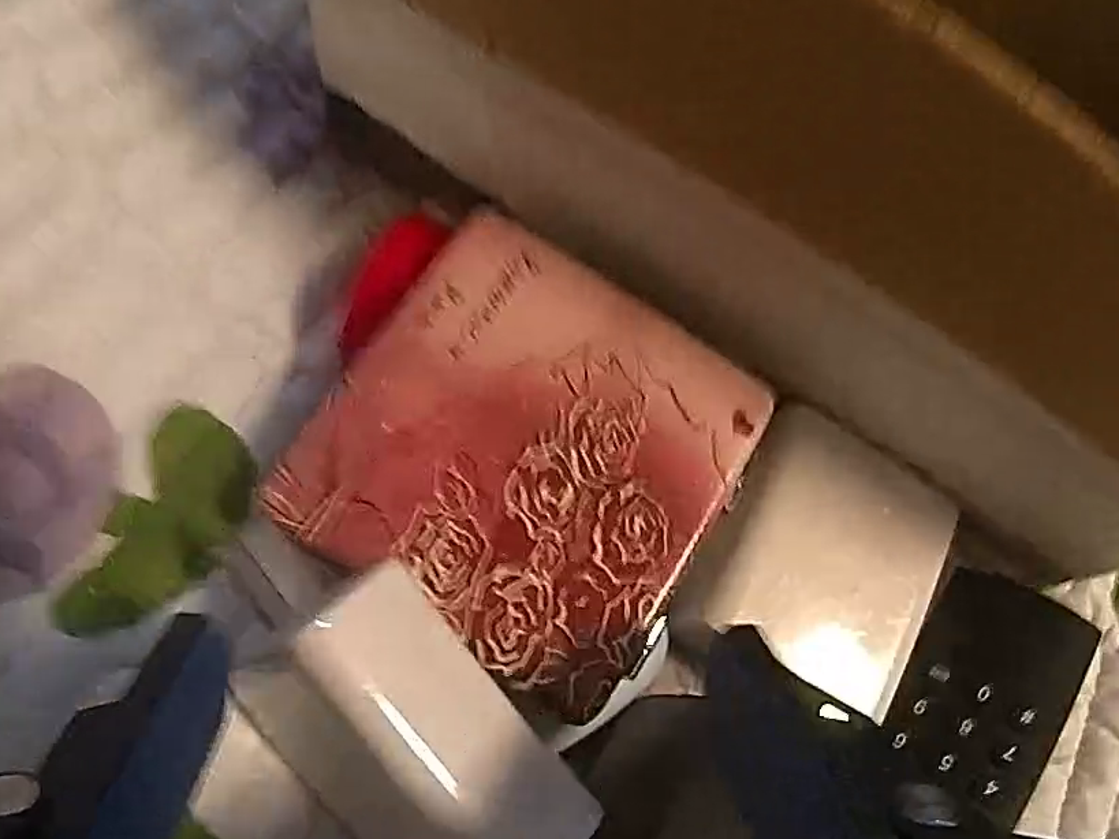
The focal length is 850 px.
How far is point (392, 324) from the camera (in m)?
0.142
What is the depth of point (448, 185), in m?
0.167
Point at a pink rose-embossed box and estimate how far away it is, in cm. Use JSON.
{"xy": [539, 436], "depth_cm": 13.6}
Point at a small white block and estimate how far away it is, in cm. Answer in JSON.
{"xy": [436, 757], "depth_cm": 10.2}
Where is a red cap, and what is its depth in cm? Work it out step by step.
Location: (395, 272)
Endpoints: (338, 332), (433, 211)
Apparent size = sqrt((433 - 338)^2 + (332 - 211)^2) = 154 px
True size ≈ 3.0 cm
Depth = focal length * true size / apparent size = 850 * 3.0 / 154 = 16.6 cm
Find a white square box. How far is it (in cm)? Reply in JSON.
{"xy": [846, 552], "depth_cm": 14.8}
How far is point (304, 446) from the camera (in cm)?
13.3
